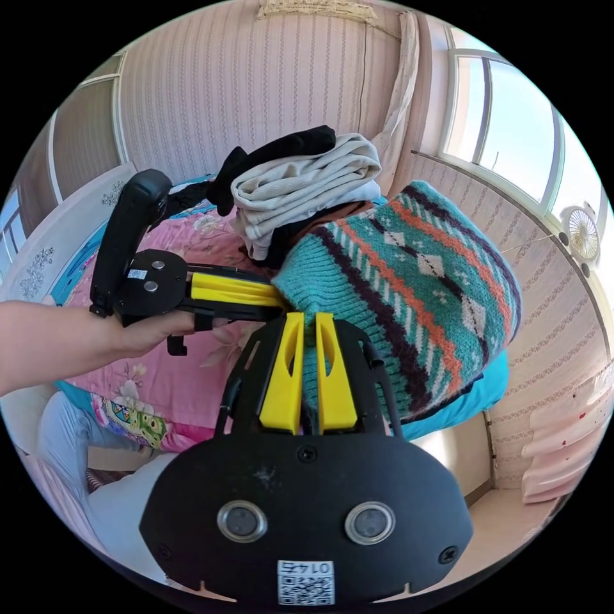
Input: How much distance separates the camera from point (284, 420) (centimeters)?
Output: 5.9 centimeters
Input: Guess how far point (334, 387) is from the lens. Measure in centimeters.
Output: 7.1 centimeters
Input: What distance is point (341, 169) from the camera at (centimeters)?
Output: 28.1 centimeters
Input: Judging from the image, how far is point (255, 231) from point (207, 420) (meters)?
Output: 0.405 meters
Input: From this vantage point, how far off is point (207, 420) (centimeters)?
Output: 30.2 centimeters
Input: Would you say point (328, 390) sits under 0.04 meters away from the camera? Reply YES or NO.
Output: NO
